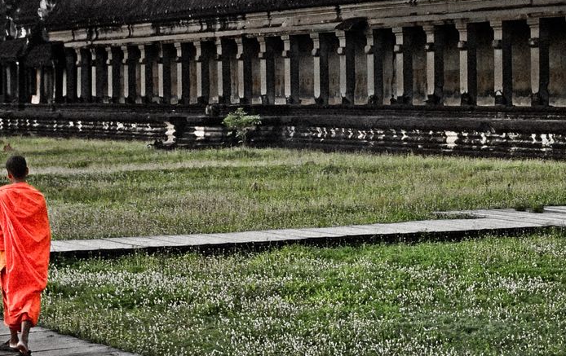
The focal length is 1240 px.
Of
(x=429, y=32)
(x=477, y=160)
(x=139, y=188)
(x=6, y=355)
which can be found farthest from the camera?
(x=429, y=32)

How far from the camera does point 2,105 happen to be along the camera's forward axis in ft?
176

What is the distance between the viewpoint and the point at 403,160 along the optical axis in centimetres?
2812

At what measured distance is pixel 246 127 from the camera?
36018 mm

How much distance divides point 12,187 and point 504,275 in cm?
498

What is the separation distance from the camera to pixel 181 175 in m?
24.9

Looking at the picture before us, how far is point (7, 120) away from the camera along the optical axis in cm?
5074

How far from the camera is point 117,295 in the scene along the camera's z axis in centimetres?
1097

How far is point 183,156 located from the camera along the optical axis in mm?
31759

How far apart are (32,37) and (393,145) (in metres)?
25.0

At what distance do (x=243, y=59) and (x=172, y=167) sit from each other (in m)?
15.9

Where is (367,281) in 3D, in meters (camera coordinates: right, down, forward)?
(0.78, 0.96, 11.48)

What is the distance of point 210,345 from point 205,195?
1135cm

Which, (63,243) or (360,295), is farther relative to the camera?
(63,243)

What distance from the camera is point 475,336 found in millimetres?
9028

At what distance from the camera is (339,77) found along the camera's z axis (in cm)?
4048

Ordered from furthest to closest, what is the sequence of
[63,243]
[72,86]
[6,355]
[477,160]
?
[72,86]
[477,160]
[63,243]
[6,355]

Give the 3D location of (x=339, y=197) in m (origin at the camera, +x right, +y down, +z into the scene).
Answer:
(0.89, 0.31, 19.35)

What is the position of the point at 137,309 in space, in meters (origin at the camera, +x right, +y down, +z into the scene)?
(-1.19, 1.08, 10.21)

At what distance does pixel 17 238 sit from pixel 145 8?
126 feet

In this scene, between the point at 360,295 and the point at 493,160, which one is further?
the point at 493,160

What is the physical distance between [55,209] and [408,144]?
15724 mm
